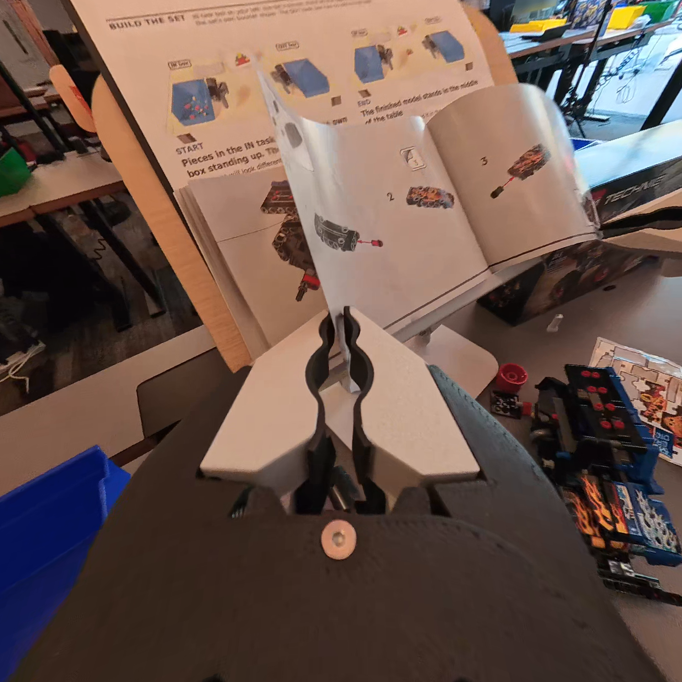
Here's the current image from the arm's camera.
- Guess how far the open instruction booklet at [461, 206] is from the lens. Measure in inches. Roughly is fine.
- 8 in
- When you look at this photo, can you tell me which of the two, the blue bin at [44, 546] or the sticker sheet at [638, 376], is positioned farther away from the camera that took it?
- the sticker sheet
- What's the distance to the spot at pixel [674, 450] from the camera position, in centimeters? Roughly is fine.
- 29 cm
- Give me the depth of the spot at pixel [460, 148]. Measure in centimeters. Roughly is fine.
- 21 cm
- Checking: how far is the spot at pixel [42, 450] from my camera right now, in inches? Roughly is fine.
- 14 in
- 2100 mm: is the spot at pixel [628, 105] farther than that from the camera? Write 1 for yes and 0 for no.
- 1
